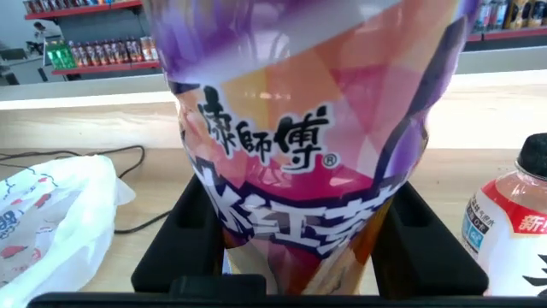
- camera proximity point (485,150) vs point (137,63): Point (485,150)
- estimated depth of point (122,31): 2.19 meters
- more remote of point (501,131) and point (77,50): Point (77,50)
- depth of point (113,268): 0.34 meters
- distance from camera to point (459,211): 0.36 meters
- d(point (137,63), point (459,211)): 2.28 meters
